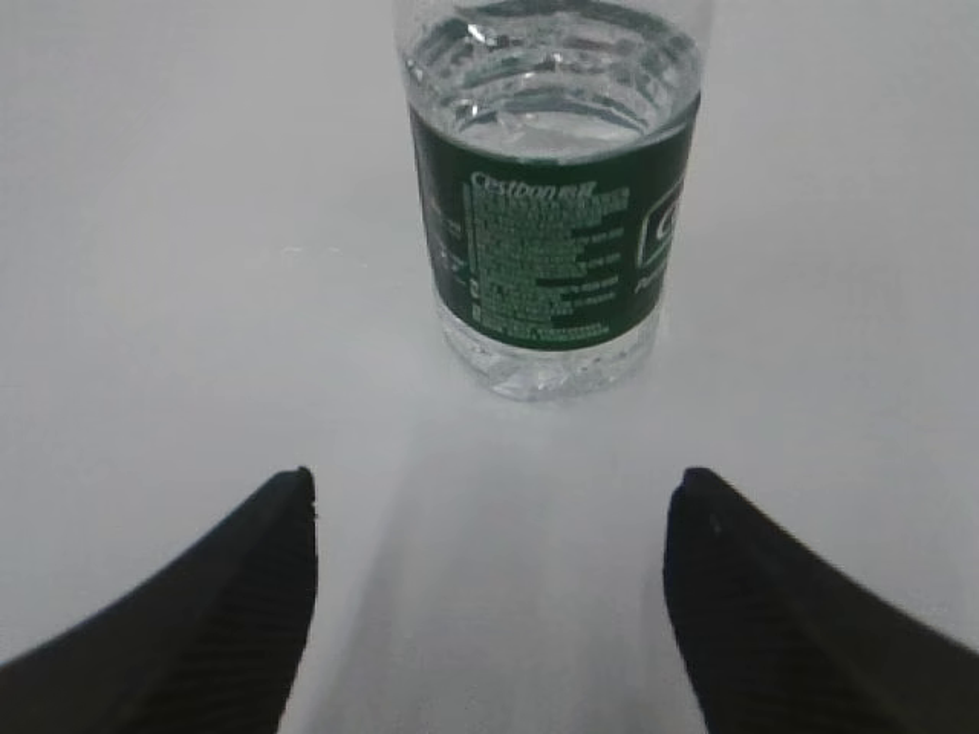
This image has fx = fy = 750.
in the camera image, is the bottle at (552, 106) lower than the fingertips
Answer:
No.
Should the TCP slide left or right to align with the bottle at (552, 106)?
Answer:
Right.
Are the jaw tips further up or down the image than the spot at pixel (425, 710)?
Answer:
Up.
